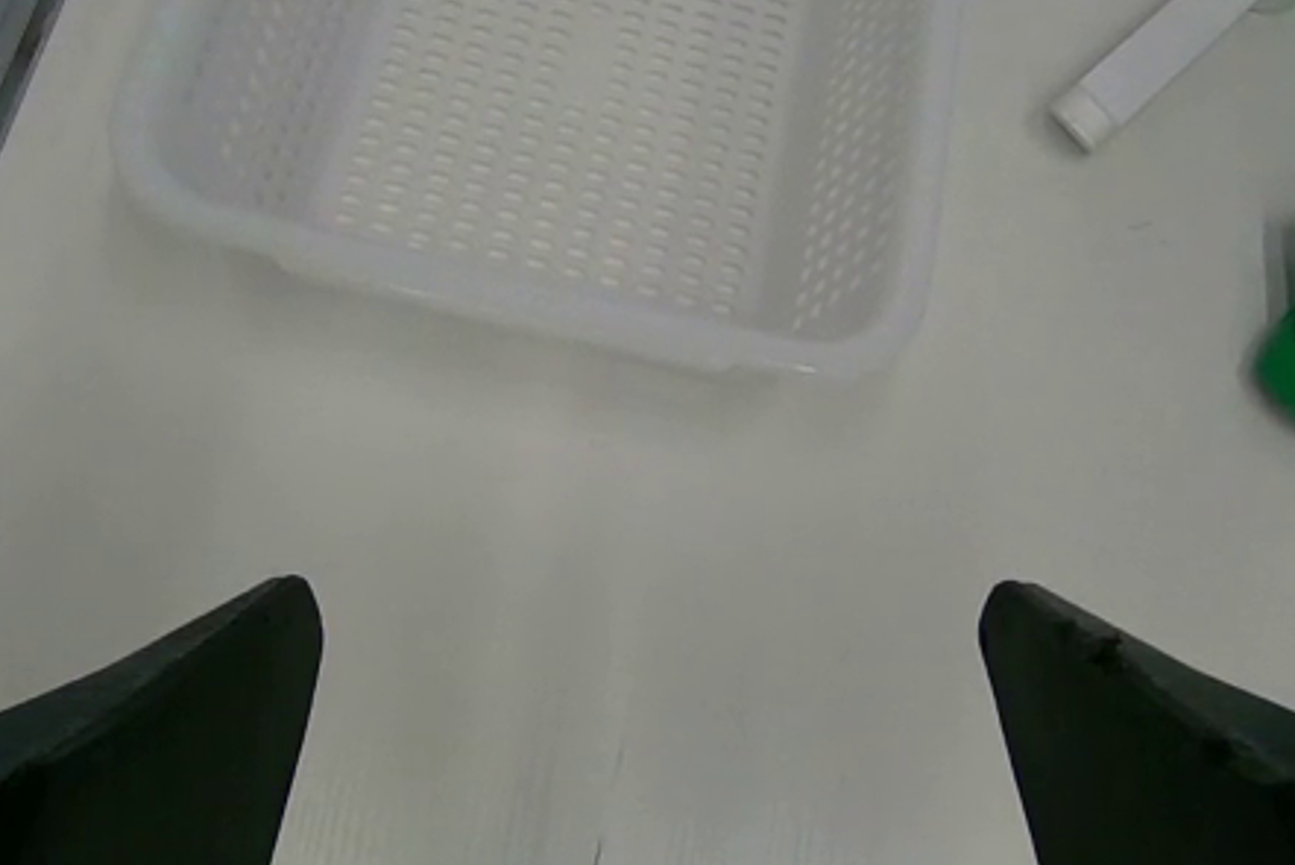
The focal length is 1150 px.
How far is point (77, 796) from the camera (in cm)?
8.7
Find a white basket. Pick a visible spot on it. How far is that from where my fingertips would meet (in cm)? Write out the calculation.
Where the fingertips would meet: at (660, 611), depth ≈ 14.9 cm
White basket: at (537, 39), depth ≈ 50.6 cm
Forward = object depth − fingertip depth = 50.6 − 14.9 = 35.7 cm
Right of the fingertips ≈ -5.9 cm
Down from the fingertips ≈ -20.7 cm
Straight-line distance = √(forward² + right² + down²) = √(35.7² + (-5.9)² + (-20.7)²) = 41.7 cm
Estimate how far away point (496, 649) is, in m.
0.422
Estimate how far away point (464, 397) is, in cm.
45.1
